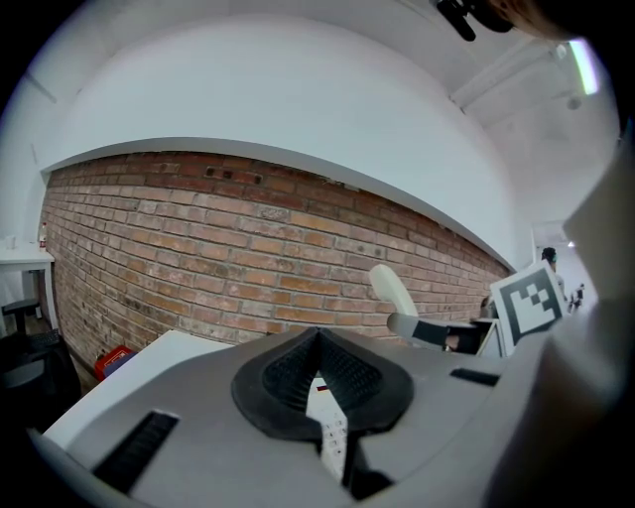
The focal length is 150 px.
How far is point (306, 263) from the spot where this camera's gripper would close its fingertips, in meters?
0.444

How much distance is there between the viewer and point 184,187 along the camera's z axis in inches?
17.38

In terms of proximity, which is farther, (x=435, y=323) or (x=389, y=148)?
(x=389, y=148)

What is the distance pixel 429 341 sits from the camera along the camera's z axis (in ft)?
0.404

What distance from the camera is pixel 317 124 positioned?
40.8 centimetres

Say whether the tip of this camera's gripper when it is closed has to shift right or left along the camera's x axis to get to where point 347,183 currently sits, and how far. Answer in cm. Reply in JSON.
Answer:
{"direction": "right", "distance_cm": 10.7}

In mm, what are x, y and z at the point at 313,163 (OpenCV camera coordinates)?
(-14, -298, 447)

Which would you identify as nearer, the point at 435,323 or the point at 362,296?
the point at 435,323

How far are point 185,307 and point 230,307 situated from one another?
0.630ft

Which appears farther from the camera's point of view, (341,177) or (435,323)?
(341,177)

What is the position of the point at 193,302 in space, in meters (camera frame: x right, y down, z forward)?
(-0.460, 0.181, 0.452)

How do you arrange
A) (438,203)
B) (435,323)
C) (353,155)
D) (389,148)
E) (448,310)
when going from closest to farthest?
1. (435,323)
2. (353,155)
3. (389,148)
4. (438,203)
5. (448,310)

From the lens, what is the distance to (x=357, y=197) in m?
0.602

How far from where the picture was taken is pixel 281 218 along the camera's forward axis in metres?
0.531

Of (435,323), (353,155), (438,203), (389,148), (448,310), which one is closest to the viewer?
(435,323)

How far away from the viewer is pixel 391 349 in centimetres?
6.9

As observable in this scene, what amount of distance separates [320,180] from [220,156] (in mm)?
420

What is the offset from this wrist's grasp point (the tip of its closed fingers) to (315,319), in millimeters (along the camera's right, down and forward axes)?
(-17, 206, 447)

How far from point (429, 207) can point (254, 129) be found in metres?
0.730

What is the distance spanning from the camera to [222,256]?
1.581 ft

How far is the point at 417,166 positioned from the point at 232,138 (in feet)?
2.264

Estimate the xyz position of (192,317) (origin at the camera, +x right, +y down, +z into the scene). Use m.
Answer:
(-0.474, 0.245, 0.449)

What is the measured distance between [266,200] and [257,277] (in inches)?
11.06

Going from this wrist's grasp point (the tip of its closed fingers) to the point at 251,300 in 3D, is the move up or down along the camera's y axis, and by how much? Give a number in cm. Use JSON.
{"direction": "down", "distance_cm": 11.4}

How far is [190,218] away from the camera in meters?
0.452

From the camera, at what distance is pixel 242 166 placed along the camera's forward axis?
0.496 m

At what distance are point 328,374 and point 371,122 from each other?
0.734 metres
